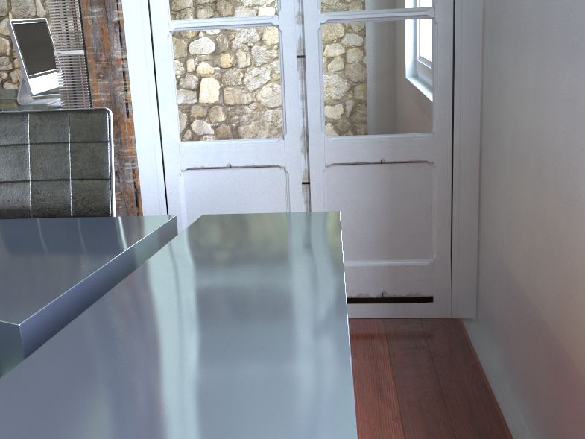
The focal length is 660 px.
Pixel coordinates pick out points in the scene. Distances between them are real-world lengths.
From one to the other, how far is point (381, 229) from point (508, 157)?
637mm

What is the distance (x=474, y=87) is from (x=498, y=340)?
34.8 inches

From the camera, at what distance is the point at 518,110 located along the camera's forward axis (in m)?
1.93

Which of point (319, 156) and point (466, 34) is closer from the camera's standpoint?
point (466, 34)

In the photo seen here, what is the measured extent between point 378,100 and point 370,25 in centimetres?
27

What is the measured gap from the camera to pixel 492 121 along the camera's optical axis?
7.34 feet

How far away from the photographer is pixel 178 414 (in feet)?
3.14

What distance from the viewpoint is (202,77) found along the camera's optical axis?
240 centimetres

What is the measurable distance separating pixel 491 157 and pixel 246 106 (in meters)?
0.89

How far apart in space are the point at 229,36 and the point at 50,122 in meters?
0.70

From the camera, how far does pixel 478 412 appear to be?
2057 millimetres

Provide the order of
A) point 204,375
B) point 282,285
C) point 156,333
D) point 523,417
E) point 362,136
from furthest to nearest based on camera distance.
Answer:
point 362,136 → point 523,417 → point 282,285 → point 156,333 → point 204,375

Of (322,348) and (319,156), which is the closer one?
(322,348)

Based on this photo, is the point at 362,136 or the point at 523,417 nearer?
the point at 523,417

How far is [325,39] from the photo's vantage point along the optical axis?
2335 mm

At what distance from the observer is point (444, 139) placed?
2.41 metres

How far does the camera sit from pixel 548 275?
5.71ft

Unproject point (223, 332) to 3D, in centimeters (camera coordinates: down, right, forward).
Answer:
(20, -12, 118)

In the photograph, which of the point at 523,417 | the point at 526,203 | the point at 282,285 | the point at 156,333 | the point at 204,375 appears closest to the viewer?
the point at 204,375

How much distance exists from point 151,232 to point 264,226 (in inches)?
11.5

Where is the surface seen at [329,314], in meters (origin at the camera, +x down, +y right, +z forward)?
(0.17, 0.07, 1.23)

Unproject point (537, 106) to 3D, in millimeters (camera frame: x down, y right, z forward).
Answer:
(-300, 647, 1749)

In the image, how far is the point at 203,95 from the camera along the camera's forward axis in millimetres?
2419
